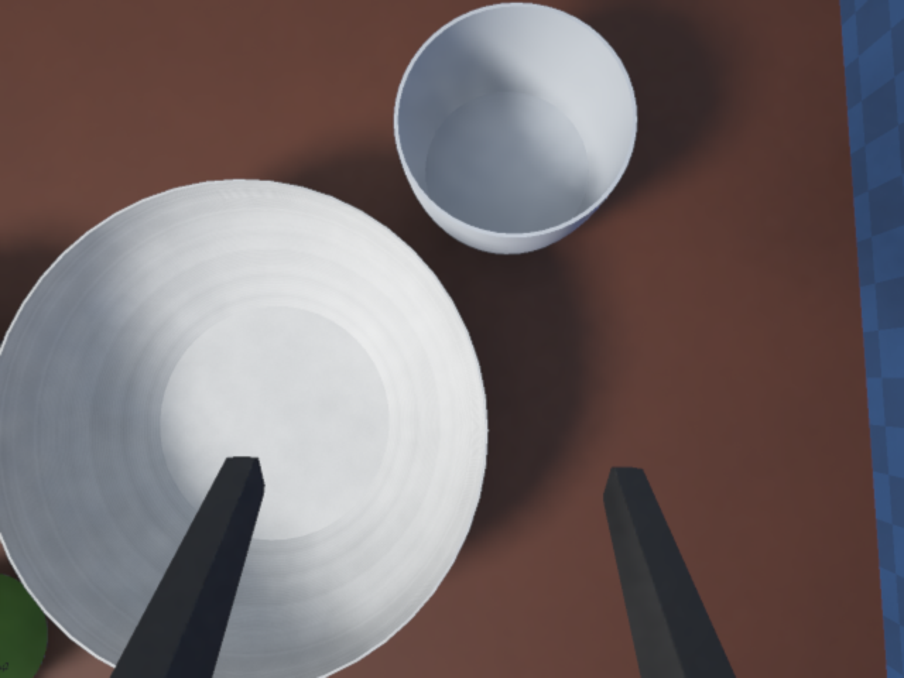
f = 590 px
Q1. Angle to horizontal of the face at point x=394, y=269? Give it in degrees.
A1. 52 degrees

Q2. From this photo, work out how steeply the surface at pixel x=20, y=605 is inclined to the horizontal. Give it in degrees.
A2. 90 degrees

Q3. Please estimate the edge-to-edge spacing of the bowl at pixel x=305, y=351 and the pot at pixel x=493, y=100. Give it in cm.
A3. 2.1cm

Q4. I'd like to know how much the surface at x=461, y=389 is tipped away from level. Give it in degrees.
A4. 52 degrees

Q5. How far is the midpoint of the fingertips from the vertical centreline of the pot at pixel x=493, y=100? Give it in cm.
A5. 15.4cm

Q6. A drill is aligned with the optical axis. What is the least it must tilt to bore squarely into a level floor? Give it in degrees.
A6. 5 degrees

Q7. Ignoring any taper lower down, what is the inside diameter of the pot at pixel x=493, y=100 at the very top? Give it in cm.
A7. 11.5cm

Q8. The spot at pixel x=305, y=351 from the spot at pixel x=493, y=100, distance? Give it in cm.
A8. 19.1cm

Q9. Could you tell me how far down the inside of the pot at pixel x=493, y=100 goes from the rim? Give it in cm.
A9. 7.0cm

